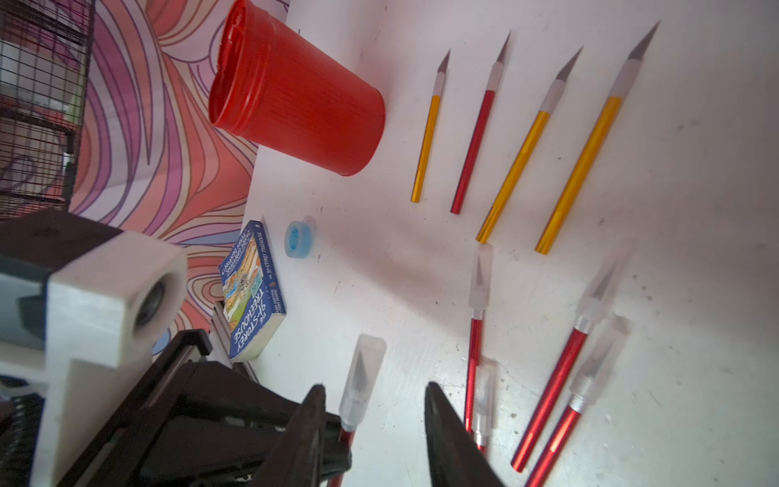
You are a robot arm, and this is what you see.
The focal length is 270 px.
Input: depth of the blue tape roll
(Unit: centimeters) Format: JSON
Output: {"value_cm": 38.8}
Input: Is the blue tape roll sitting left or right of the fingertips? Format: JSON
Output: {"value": "left"}
